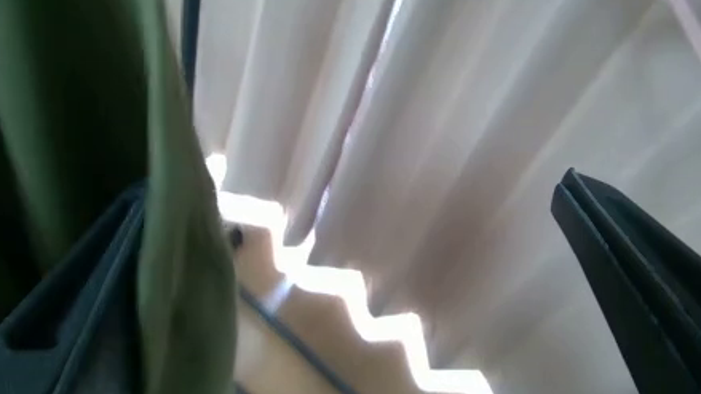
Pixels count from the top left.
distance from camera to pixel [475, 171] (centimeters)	78.4
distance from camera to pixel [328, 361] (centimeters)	104.0
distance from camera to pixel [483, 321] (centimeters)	97.4
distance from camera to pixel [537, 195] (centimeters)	74.5
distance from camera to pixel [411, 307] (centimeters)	109.5
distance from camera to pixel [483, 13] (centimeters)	63.2
